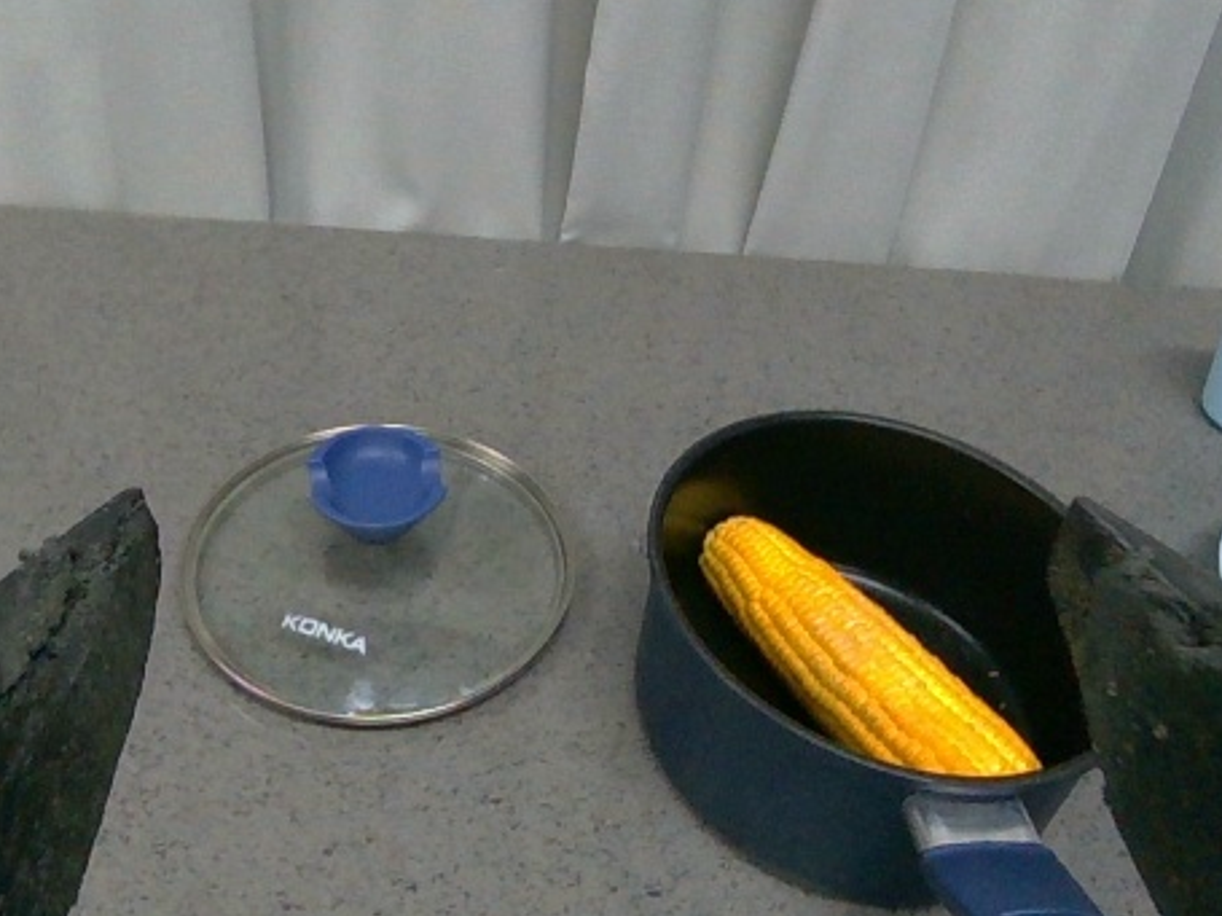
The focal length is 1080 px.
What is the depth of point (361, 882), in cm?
35.6
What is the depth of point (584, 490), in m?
0.525
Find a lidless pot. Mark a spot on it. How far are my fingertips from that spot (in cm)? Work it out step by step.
Where the fingertips would meet: pixel (607, 532), depth ≈ 10.2 cm
Lidless pot: pixel (944, 533), depth ≈ 44.4 cm
Forward = object depth − fingertip depth = 44.4 − 10.2 = 34.2 cm
Right of the fingertips ≈ 17.5 cm
Down from the fingertips ≈ 6.3 cm
Distance = √(forward² + right² + down²) = √(34.2² + 17.5² + 6.3²) = 38.9 cm
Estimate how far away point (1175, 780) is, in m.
0.082
